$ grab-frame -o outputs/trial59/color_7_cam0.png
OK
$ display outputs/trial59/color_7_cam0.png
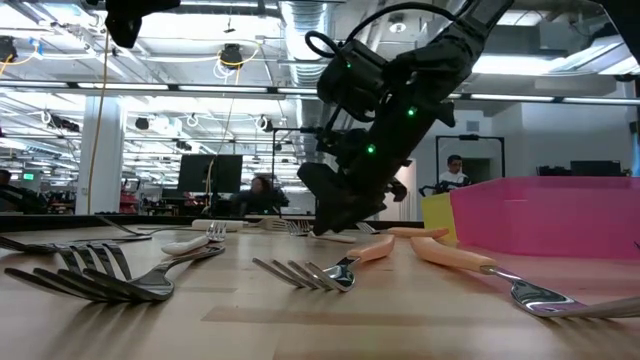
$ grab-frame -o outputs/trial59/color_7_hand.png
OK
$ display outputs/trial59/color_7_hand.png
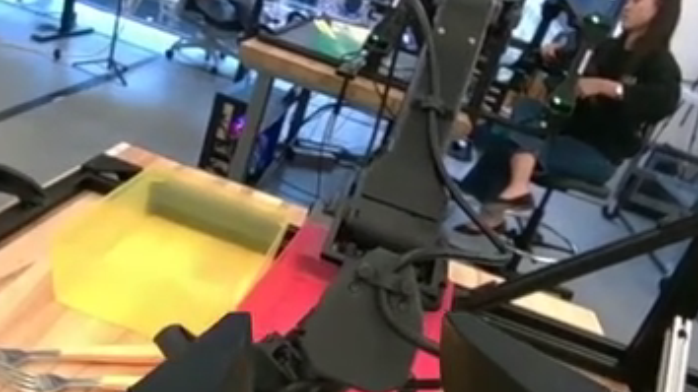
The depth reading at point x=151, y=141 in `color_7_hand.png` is 11 ft.
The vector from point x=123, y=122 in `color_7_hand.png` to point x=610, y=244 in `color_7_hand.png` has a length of 10 ft.
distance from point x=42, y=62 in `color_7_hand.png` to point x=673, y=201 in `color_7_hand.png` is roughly 14 ft
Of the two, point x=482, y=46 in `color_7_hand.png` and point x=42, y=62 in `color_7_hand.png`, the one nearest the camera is point x=482, y=46 in `color_7_hand.png`.
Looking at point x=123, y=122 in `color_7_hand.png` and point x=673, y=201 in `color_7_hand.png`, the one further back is point x=673, y=201 in `color_7_hand.png`.
